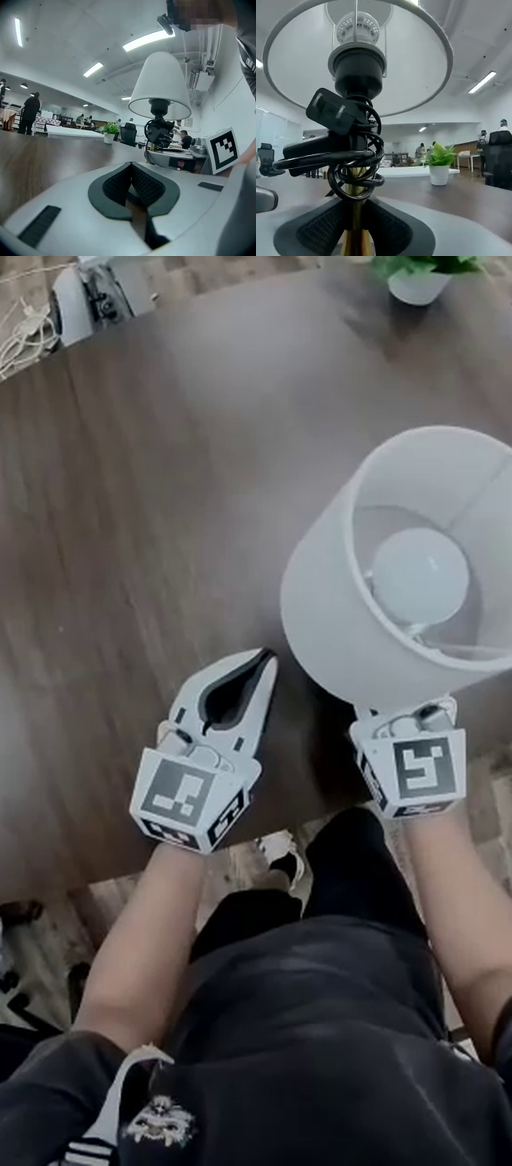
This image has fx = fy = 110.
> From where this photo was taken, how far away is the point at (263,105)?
2.40 m
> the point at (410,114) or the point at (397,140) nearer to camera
The point at (410,114)
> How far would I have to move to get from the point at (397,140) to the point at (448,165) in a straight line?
5.32 m
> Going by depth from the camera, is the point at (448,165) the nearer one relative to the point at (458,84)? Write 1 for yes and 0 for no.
1
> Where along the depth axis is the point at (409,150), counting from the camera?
5.75 m
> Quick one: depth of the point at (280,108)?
3.09 m
